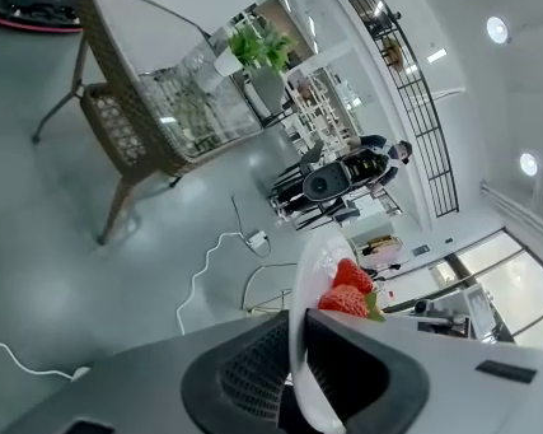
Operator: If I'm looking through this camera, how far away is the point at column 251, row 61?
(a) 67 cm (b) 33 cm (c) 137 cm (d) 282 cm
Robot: a
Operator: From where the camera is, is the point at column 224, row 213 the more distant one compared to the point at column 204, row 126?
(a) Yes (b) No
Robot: a
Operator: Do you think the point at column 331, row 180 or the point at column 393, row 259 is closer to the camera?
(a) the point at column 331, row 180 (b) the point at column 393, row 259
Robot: a
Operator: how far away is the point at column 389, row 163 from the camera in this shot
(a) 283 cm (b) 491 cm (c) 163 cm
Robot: c
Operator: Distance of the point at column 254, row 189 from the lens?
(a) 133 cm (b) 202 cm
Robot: b
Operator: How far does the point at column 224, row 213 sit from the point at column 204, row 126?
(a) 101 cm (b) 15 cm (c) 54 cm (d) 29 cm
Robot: a
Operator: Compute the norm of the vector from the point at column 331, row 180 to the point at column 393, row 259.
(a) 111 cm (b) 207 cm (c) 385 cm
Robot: c
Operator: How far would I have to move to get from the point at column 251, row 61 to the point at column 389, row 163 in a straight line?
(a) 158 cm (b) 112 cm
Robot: a
